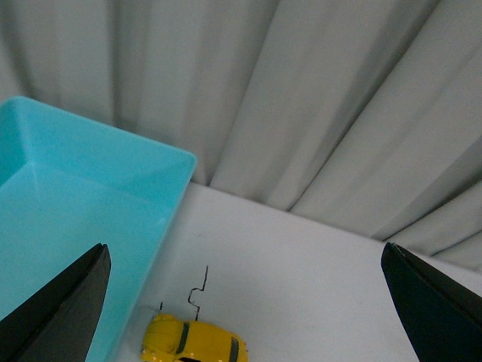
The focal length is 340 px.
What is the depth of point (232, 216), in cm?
48.9
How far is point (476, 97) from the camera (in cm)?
31.8
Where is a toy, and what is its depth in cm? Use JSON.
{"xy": [196, 349], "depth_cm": 30.8}
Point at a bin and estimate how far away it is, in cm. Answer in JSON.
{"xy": [110, 132], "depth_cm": 40.2}
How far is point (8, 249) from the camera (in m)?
0.374
